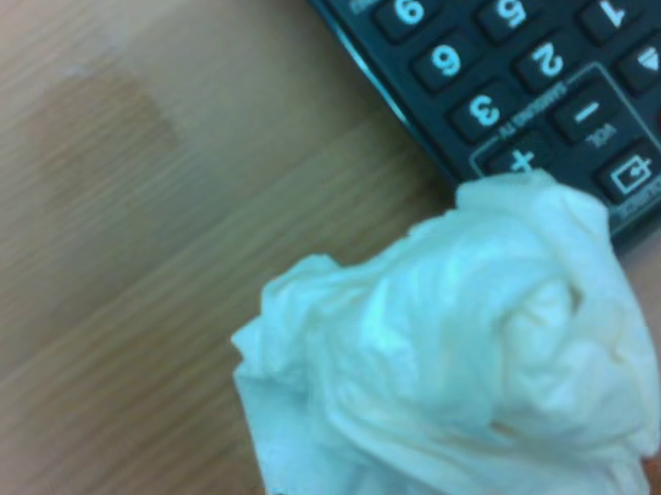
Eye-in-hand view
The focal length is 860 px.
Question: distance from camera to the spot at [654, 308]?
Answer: roughly 6.5 inches

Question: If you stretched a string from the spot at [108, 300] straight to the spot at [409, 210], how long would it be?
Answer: roughly 2.3 inches

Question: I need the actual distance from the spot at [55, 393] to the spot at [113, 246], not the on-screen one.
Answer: roughly 1.2 inches

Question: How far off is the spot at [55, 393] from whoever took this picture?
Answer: roughly 6.4 inches

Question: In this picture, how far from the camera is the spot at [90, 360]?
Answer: roughly 6.4 inches

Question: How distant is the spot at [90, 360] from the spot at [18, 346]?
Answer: roughly 0.5 inches

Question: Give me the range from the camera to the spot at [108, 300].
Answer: roughly 6.4 inches

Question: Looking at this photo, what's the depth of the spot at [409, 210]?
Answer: roughly 6.5 inches

